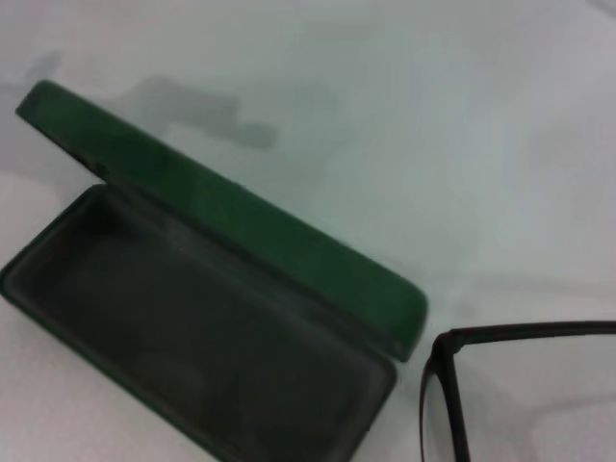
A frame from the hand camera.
Where along the depth axis is the spot at column 390, row 234, counting from the camera?
=> Estimated at 286 mm.
Has the spot at column 380, row 443 got more than 100 mm of space between it and the camera? Return a boolean.
=> True
how much deeper in the frame is the spot at column 345, row 99 than the spot at column 309, row 368
=> 81 mm, approximately.
How far does the spot at column 199, row 394 lie from the point of view of this shot?
=> That's 242 mm.
Tell me if the spot at column 282, row 67 is beyond 210 mm from the camera. Return a boolean.
=> True
Estimate the camera's range to the spot at column 381, row 375.
=> 248 mm from the camera.
how far the spot at column 282, row 67 from the spot at column 380, row 443
=> The distance is about 213 mm.
